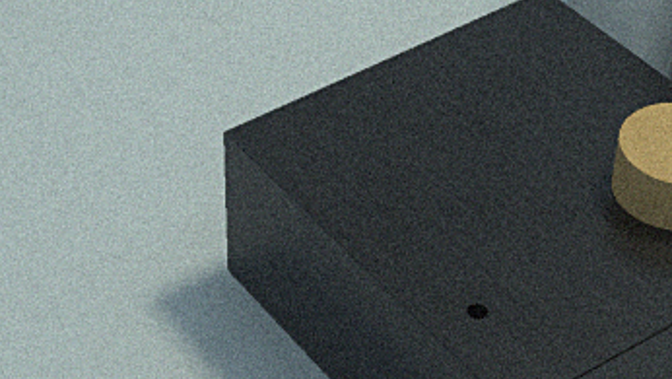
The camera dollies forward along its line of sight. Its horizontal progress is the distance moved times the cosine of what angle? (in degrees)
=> ~43 degrees
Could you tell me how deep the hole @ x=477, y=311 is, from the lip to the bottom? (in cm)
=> ~0.5 cm
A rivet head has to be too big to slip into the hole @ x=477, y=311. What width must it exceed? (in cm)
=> ~0.5 cm
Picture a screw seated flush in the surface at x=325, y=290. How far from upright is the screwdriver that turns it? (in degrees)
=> ~90 degrees
